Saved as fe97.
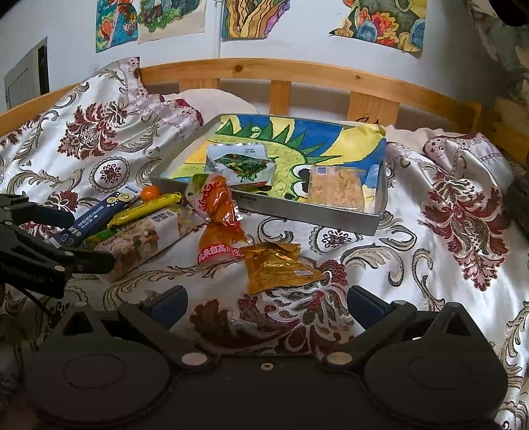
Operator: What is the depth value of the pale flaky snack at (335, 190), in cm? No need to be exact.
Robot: 32
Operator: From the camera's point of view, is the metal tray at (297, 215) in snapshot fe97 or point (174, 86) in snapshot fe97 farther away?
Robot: point (174, 86) in snapshot fe97
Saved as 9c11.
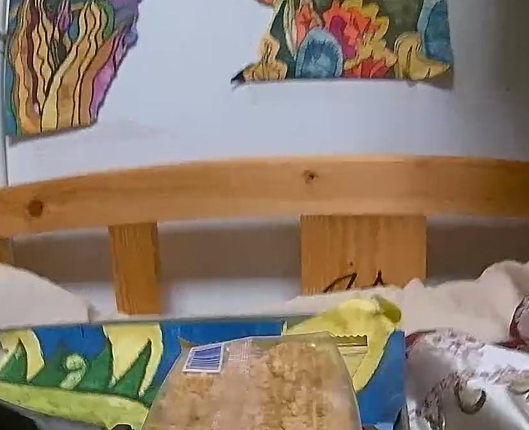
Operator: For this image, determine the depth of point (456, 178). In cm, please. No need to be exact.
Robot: 42
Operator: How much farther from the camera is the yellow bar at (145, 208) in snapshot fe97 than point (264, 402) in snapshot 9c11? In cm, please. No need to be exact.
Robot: 16
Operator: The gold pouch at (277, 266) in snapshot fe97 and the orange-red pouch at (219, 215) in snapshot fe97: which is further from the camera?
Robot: orange-red pouch
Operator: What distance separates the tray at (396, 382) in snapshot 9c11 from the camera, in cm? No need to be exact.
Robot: 24
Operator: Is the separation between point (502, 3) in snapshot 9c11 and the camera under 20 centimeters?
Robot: no
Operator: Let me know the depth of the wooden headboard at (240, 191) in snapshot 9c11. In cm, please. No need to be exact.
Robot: 44
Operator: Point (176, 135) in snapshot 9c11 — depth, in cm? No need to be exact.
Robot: 52
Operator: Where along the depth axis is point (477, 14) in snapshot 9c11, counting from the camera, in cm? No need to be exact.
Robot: 47
